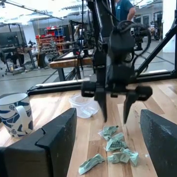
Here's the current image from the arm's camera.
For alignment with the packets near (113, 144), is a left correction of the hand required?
No

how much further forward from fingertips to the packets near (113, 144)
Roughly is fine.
8 in

